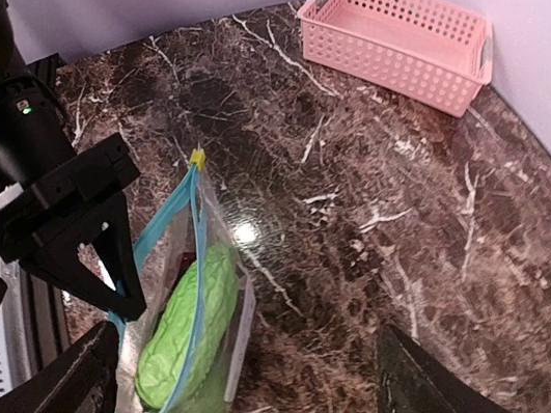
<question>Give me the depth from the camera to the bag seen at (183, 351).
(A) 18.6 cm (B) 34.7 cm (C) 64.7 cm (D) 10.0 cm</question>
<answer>A</answer>
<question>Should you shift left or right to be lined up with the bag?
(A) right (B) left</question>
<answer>B</answer>
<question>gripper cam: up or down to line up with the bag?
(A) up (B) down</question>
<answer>B</answer>
